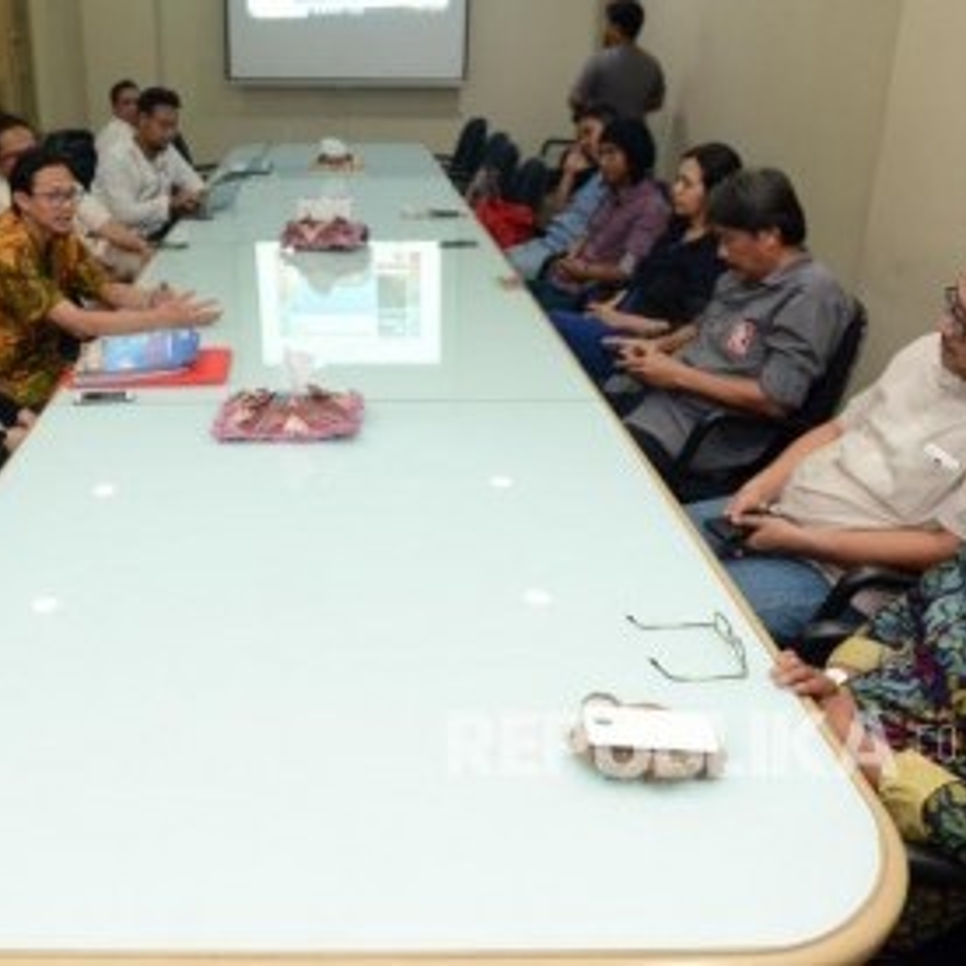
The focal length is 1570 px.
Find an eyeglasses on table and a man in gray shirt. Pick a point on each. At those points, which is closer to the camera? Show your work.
Eyeglasses on table: at (701, 624), depth ≈ 215.5 cm
Man in gray shirt: at (740, 334), depth ≈ 330.0 cm
Compare the depths: 215.5 < 330.0
Answer: eyeglasses on table
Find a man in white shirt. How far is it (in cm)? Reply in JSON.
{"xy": [901, 442], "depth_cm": 267.4}
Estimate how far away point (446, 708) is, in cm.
199.5
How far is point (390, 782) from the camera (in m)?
1.880
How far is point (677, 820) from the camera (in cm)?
182.5
